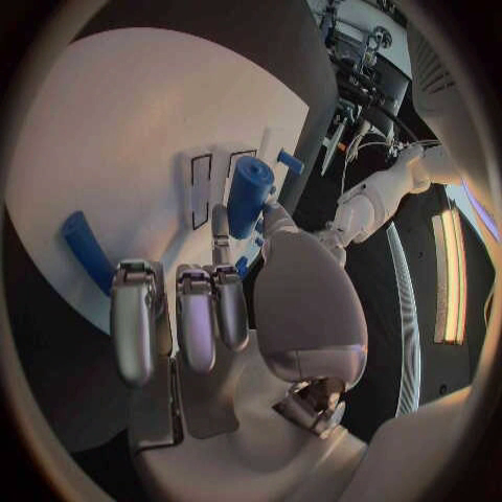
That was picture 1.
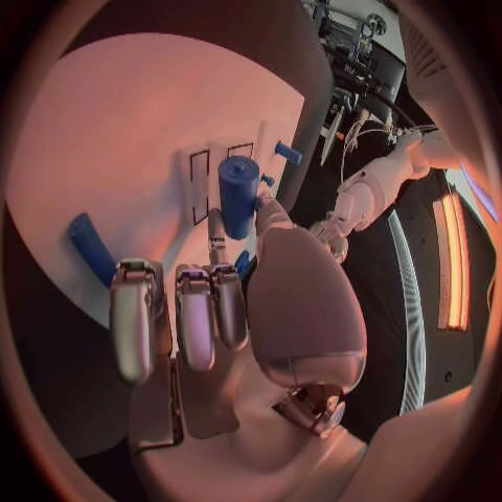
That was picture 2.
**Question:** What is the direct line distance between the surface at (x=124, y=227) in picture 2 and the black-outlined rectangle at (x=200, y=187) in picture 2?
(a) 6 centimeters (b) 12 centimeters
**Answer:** (a) 6 centimeters

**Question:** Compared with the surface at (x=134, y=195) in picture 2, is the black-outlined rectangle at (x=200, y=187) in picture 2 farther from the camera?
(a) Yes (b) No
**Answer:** (a) Yes

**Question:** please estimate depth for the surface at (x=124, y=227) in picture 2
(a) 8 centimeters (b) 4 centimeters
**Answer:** (a) 8 centimeters

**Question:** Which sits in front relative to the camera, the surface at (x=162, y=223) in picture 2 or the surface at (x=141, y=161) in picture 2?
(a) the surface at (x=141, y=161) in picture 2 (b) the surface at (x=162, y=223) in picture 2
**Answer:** (a) the surface at (x=141, y=161) in picture 2

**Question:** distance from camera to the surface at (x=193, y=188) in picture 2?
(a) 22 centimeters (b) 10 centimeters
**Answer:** (b) 10 centimeters

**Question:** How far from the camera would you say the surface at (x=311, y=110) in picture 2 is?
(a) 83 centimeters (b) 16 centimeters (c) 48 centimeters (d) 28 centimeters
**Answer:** (d) 28 centimeters

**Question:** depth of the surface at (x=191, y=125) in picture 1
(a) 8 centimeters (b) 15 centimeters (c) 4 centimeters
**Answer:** (a) 8 centimeters

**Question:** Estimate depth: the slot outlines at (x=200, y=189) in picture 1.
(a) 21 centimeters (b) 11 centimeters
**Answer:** (b) 11 centimeters

